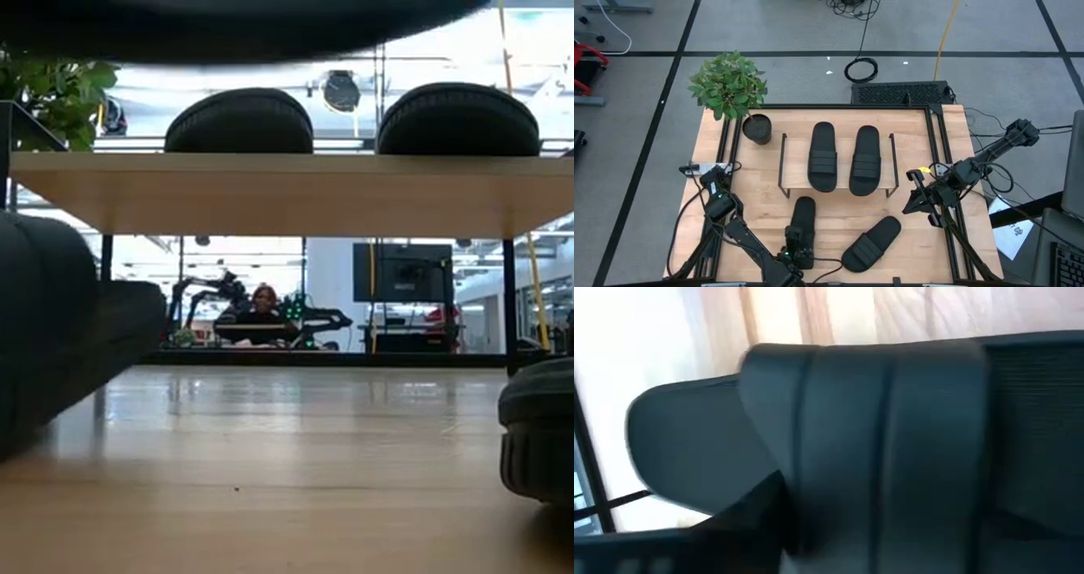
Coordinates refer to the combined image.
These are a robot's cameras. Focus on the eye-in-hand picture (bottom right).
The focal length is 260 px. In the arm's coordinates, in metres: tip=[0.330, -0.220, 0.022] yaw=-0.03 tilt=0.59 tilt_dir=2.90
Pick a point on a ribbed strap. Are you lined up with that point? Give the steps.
Ribbed strap: at (884, 438)
Spot straight below the gripper: (855, 478)
Error right in the image ≈ 0.021 m
Error up in the image ≈ 0.026 m
Image right, in the arm's axes = (cos(yaw), sin(yaw)) = (cos(-0.03), sin(-0.03)) = (1.000, -0.030)
Image up, in the arm's axes = (-sin(yaw), cos(yaw)) = (0.030, 1.000)
Move = error right · image right + error up · image up = 0.021 · (1.000, -0.030) + 0.026 · (0.030, 1.000) = (0.022, 0.025) m
Goal = tip + move = (0.330, -0.220) + (0.022, 0.025) = (0.352, -0.195) m
Distance to move = √(0.022² + 0.025²) = 0.033 m
Lined up (within 0.02 m)? 0.033 ≥ 0.02, so no
